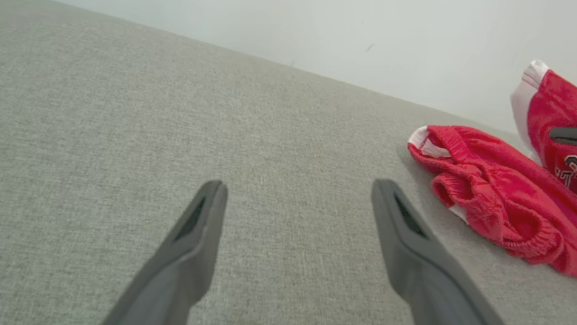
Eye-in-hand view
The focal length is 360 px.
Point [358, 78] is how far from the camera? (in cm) 66.4cm
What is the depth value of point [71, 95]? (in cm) 23.1cm
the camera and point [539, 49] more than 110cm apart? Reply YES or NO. NO
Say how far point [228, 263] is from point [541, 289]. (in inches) 8.4in
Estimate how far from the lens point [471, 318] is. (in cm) 6.4cm
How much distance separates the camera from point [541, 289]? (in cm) 24.8cm
